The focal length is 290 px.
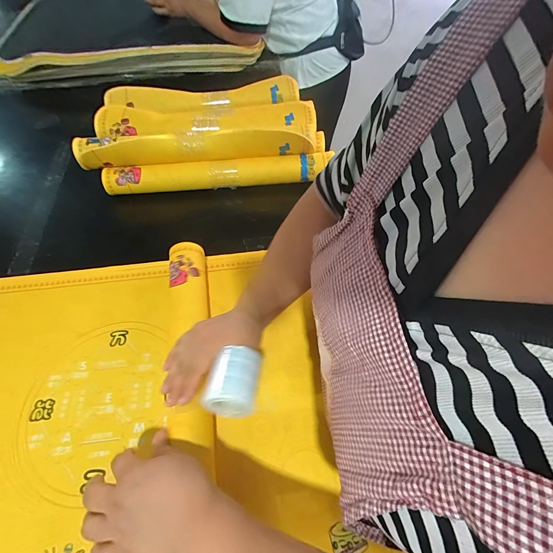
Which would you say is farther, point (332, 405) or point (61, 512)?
point (61, 512)

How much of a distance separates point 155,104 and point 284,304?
29.66 inches

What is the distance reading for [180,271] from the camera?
0.482m

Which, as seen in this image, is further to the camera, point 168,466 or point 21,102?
point 21,102

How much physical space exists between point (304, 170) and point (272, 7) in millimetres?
567

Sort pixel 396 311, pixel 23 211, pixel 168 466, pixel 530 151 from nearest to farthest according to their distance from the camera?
pixel 530 151 → pixel 396 311 → pixel 168 466 → pixel 23 211

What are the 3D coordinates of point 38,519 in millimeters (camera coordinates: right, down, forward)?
(-292, 299, 361)

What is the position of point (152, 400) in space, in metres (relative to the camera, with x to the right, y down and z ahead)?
(-0.181, 0.182, 0.431)

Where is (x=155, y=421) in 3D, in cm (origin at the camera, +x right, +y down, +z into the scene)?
(-17.2, 20.7, 41.8)

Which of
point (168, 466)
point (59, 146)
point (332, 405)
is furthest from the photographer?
point (59, 146)

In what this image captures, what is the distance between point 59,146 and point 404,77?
2.995 ft

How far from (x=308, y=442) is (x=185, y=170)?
1.918 feet

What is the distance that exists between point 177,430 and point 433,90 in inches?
16.54

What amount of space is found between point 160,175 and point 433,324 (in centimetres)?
64.1

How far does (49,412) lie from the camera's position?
425 millimetres

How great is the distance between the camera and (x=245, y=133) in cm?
60.2

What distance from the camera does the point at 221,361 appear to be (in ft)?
1.156

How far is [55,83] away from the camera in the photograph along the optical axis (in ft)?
3.337

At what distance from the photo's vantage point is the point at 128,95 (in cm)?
78.6

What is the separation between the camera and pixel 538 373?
133 mm

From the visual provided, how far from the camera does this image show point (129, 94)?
0.784 metres

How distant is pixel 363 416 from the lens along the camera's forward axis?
21.8 cm
